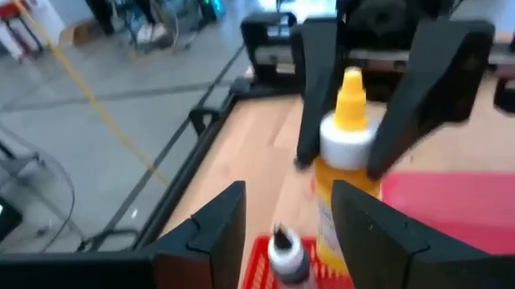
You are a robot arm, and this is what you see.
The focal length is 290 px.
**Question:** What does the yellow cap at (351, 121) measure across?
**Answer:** The yellow cap at (351, 121) is approximately 0.011 m in width.

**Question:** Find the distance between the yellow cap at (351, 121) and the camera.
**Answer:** From the viewpoint of this photo, the yellow cap at (351, 121) is 0.118 m away.

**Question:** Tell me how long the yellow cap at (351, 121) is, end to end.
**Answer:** Tip to tip, the yellow cap at (351, 121) measures about 0.025 m.

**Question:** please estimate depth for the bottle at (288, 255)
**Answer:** The bottle at (288, 255) appears at a camera distance of 0.227 m.

